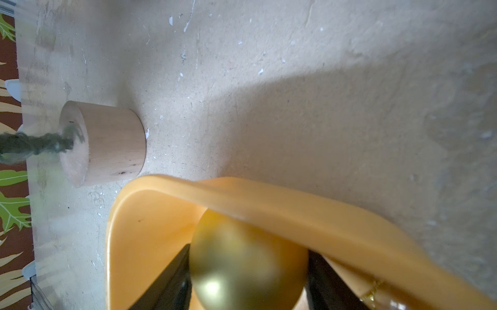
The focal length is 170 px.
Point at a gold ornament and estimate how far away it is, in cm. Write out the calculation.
Pixel: (247, 257)
Opposite edges: (189, 252), (300, 294)
Apparent span = √((300 − 189)² + (294 − 252)²) = 119 px
True span ≈ 5.0 cm
Depth = focal length × true span ÷ apparent span = 170 × 5.0 ÷ 119 = 7.1 cm
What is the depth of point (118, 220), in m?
0.092
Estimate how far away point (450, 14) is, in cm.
7.3
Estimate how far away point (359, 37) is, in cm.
8.9
